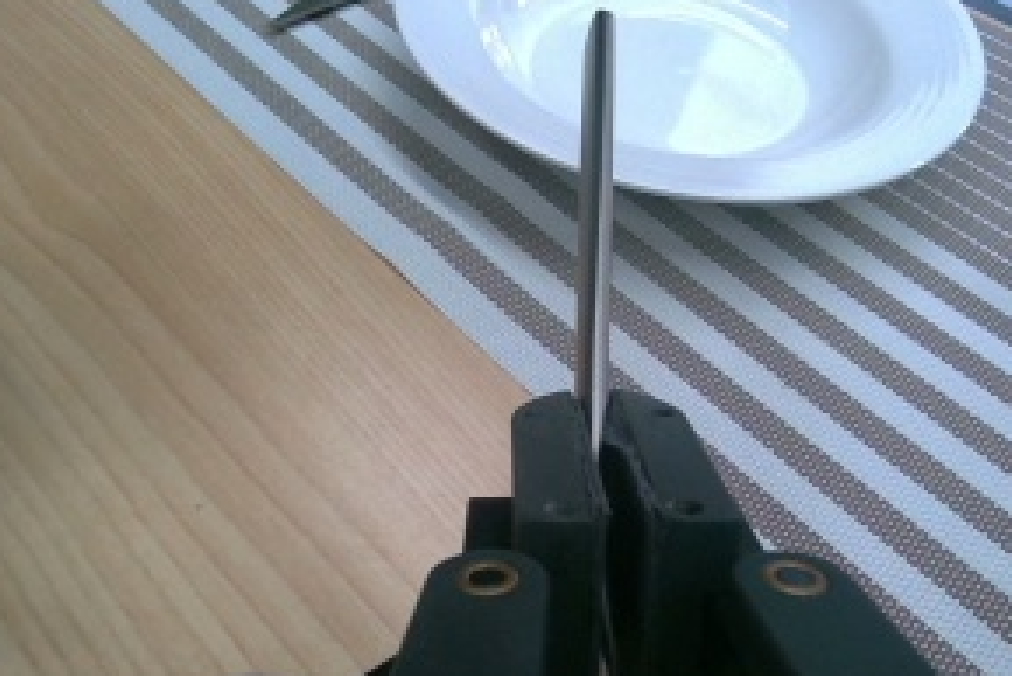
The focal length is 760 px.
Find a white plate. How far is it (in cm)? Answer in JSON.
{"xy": [796, 92], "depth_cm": 29.2}
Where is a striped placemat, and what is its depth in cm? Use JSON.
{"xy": [954, 352], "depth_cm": 23.8}
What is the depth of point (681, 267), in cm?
25.1
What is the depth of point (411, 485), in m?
0.204
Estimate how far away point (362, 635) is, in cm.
18.2
